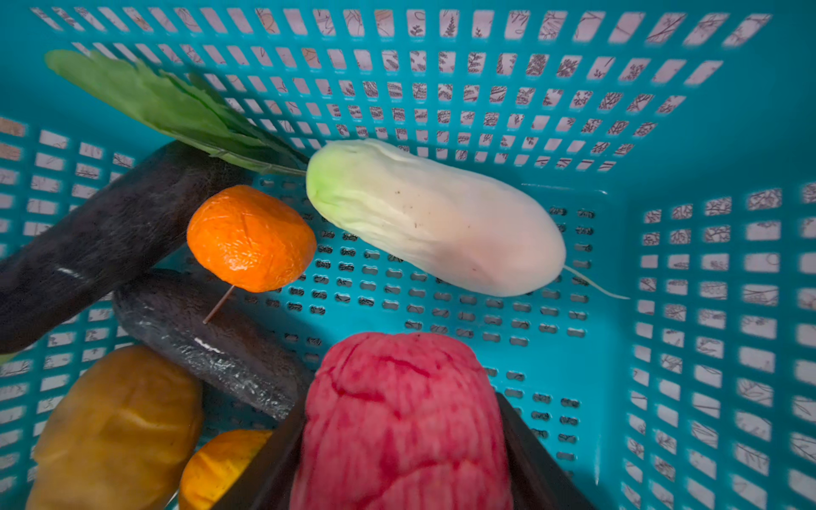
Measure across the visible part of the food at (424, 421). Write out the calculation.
Physical size: about 4.9 cm
Endpoints: (307, 421), (501, 421)
Size in the image = 501 - 307 = 194 px
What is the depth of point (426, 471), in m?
0.061
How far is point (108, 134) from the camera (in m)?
0.161
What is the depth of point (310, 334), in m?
0.181
